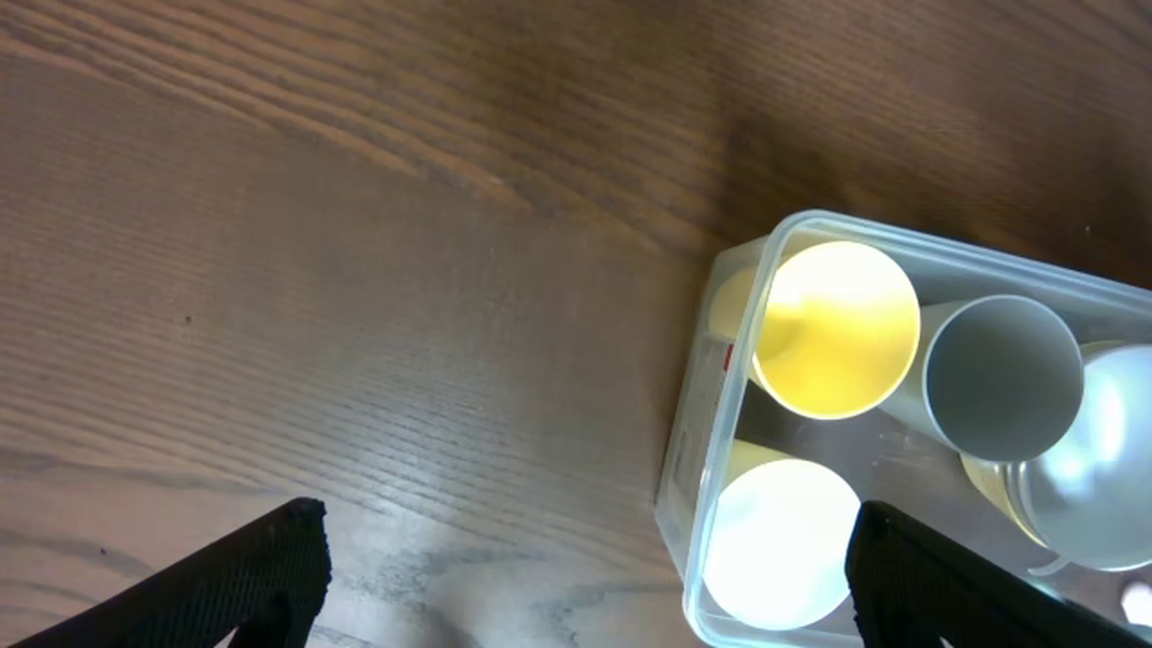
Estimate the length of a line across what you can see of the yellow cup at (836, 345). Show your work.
Physical span ≈ 8.0 cm
Opposite edges: (818, 419), (861, 244)
Span in the image = √((861 - 818)² + (419 - 244)²) = 180 px
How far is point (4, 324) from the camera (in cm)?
28.7
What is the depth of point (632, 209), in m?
0.322
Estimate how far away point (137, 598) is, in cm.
6.5
